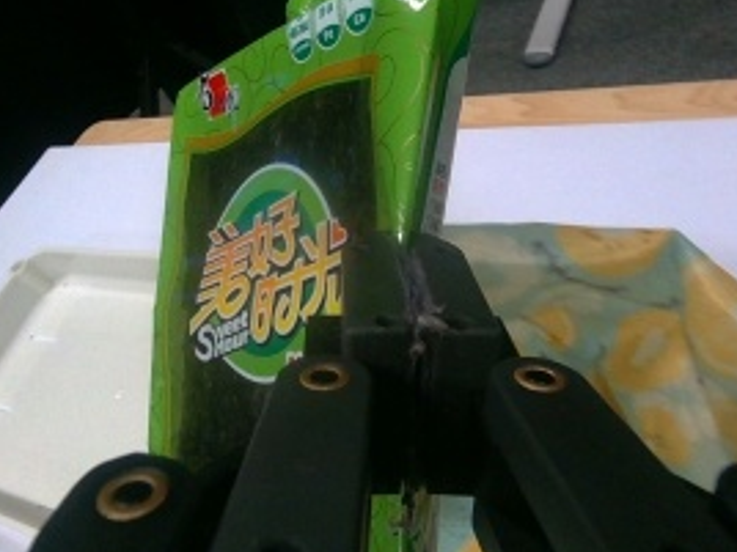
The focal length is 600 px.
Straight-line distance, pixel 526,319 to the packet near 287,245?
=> Roughly 0.193 m.
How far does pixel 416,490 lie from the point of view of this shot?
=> Roughly 0.086 m.
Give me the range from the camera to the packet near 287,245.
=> Roughly 0.147 m.
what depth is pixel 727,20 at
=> Roughly 1.331 m.
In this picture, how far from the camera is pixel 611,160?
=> Roughly 0.410 m.
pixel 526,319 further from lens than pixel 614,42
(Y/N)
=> N.
